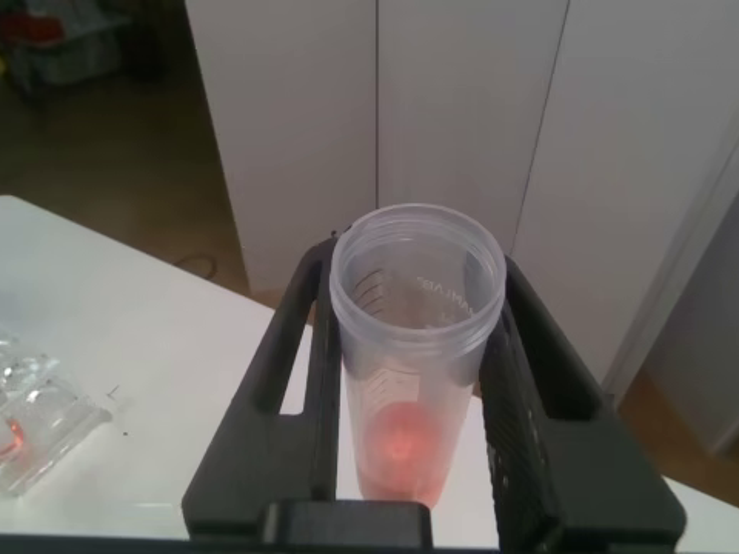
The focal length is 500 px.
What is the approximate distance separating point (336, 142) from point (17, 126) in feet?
7.425

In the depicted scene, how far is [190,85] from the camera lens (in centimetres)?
297.9

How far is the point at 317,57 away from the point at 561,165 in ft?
1.935

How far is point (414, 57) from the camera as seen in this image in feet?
3.662

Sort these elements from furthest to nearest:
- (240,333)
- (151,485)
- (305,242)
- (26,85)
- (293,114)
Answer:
(26,85), (305,242), (293,114), (240,333), (151,485)

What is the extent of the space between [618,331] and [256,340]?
0.749 metres

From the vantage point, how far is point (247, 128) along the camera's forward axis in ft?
4.035

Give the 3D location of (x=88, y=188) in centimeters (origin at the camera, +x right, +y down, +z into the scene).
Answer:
(-123.7, -38.9, 217.6)

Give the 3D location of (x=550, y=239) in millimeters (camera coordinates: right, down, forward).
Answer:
(396, -82, 1097)

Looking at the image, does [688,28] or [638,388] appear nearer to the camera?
[688,28]

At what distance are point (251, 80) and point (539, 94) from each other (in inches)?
25.09

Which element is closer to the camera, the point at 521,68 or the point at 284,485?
the point at 284,485

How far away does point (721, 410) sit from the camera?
1066 millimetres

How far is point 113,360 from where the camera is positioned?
0.461m

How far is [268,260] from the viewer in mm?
1517

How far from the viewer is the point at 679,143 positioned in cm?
73.3

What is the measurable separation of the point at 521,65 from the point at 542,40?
2.39 inches

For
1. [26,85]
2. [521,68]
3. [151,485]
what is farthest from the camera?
[26,85]

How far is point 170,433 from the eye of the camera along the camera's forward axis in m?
0.401

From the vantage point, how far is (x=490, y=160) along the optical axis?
1156 mm

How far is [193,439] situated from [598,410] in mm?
379

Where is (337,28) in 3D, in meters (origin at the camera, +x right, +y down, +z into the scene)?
(-0.070, -0.550, 1.108)

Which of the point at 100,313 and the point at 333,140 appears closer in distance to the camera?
the point at 100,313
